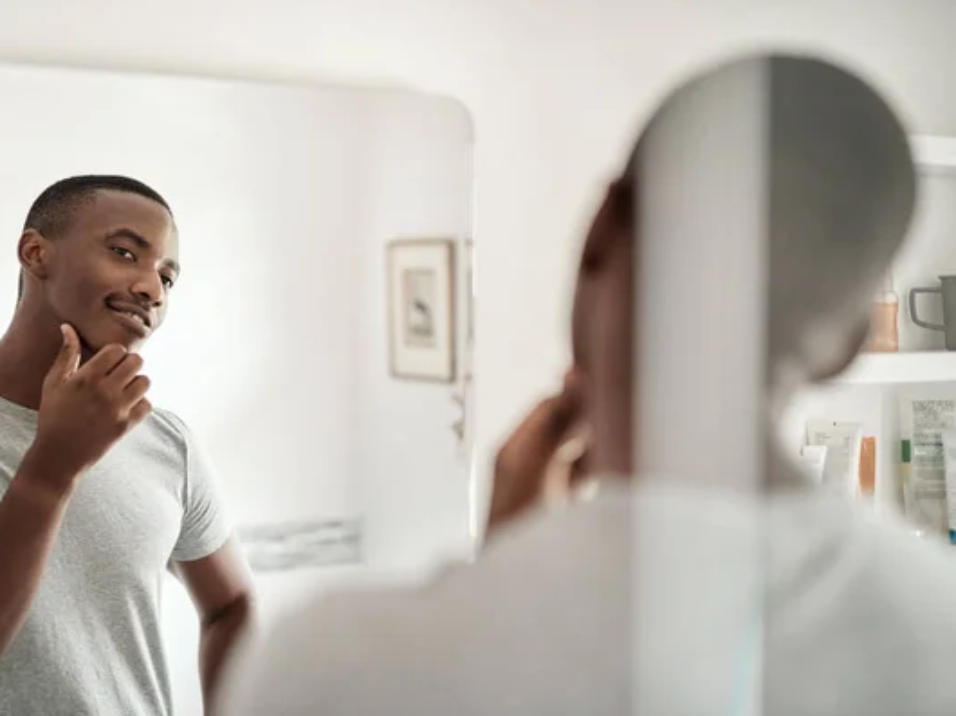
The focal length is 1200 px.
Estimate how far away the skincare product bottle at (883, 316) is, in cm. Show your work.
Edges: (889, 270), (889, 352)
True span: about 7.4 cm
Span in the image = 352 - 270 = 82 px
Distance from the camera = focal length * true span / span in the image = 1200 * 7.4 / 82 = 108.3 cm
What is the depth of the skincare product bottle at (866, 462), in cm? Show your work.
Edges: (867, 435), (867, 497)
True span: about 5.9 cm
Span in the image = 497 - 435 = 62 px
Distance from the camera = focal length * true span / span in the image = 1200 * 5.9 / 62 = 114.2 cm
